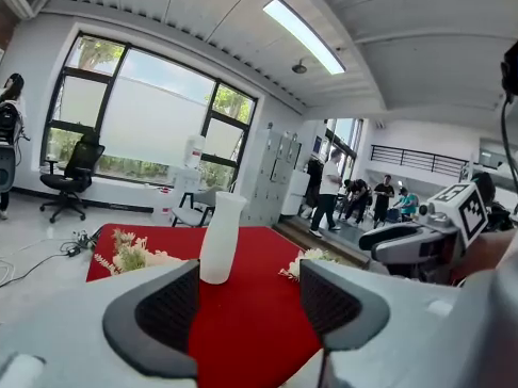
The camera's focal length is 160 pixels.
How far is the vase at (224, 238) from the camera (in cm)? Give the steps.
True span ≈ 8.5 cm
Endpoints: (205, 234), (237, 242)
Span in pixels = √((237 - 205)² + (242 - 234)²) = 33 px
Distance = focal length × true span / span in pixels = 160 × 8.5 / 33 = 41.2 cm
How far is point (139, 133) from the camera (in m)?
2.298
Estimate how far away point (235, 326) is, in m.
0.277
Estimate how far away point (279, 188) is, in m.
3.272
